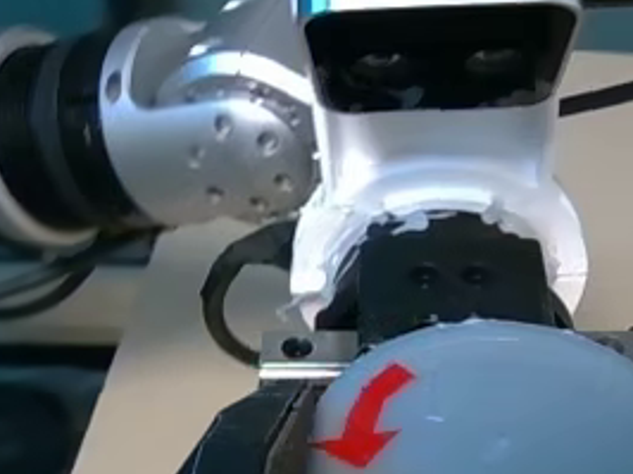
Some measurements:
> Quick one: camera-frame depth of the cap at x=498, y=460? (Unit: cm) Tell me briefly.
Maybe 11.2 cm.
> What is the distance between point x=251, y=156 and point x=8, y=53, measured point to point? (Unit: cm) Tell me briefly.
The distance is about 8.9 cm.
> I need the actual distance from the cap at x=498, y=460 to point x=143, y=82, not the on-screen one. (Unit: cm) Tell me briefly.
Roughly 19.0 cm in a straight line.
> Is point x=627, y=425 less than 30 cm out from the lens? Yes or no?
Yes
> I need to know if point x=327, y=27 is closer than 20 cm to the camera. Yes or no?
Yes
